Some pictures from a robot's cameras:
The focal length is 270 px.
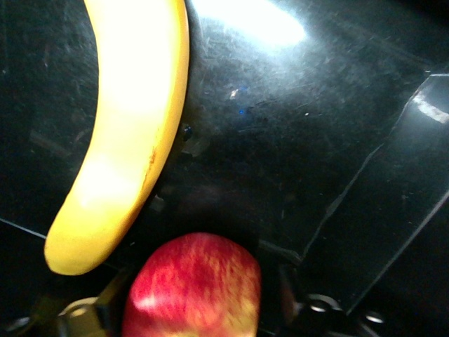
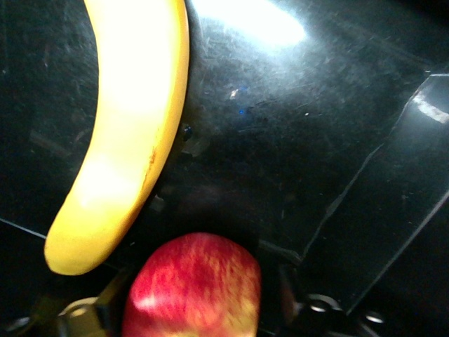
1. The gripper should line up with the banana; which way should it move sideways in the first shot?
Left.
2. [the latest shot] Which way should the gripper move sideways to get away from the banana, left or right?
Right.
